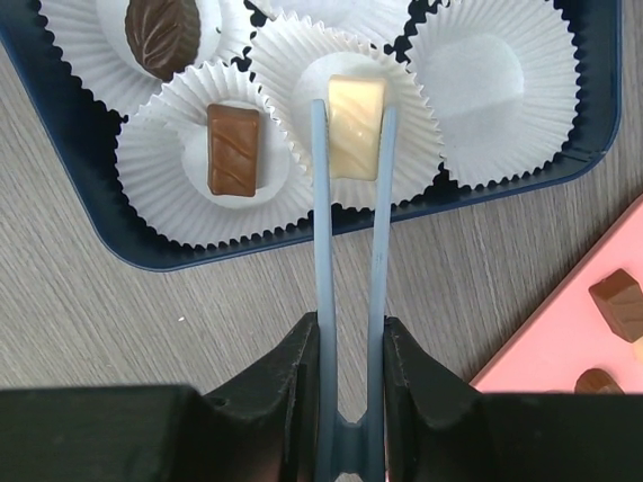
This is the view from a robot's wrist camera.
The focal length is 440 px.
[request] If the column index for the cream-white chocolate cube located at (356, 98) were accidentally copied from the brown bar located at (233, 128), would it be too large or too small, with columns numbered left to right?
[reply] too small
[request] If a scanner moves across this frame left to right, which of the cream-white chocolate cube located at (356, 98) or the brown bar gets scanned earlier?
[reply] the brown bar
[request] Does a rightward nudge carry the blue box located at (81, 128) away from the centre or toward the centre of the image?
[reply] toward the centre
